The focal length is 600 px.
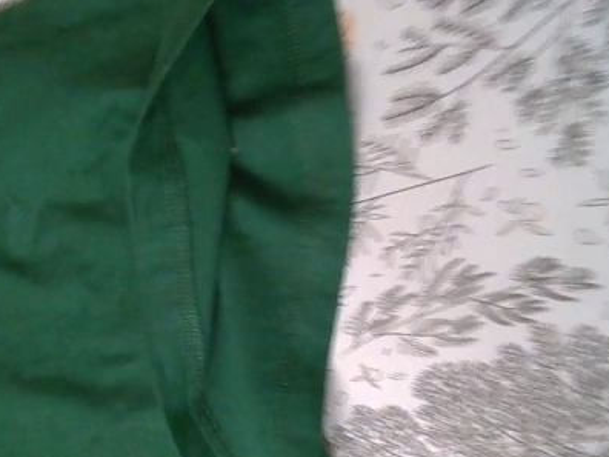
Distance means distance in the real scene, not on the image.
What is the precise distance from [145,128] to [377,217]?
106 mm

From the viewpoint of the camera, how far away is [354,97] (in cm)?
26.2

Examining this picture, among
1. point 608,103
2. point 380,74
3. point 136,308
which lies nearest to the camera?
point 608,103

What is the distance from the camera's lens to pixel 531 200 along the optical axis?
0.244 m

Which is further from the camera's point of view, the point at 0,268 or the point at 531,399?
the point at 0,268

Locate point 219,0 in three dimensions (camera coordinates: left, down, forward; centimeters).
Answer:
(3.7, -9.9, 27.0)

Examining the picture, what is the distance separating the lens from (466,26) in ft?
0.810

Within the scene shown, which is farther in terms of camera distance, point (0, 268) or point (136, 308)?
point (0, 268)

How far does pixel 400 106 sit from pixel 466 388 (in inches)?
4.91

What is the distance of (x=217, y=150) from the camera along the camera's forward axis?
0.270 metres

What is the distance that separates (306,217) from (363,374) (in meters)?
0.076

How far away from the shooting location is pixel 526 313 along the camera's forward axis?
0.812 ft

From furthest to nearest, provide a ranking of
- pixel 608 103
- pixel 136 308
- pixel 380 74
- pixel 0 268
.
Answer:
pixel 0 268 > pixel 136 308 > pixel 380 74 > pixel 608 103

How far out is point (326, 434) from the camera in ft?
0.915

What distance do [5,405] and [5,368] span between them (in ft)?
0.069

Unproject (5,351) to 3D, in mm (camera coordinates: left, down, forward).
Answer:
(163, 67, 324)

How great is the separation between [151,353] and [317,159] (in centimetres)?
11.9

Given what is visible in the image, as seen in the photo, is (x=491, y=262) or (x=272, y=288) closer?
(x=491, y=262)

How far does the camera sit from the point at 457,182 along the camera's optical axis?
0.828ft

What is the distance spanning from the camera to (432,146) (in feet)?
0.834

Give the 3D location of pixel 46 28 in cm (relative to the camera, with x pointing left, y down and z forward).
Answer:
(12.5, -9.7, 30.0)

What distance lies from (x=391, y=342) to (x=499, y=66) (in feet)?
0.407

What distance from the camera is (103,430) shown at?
1.022 feet
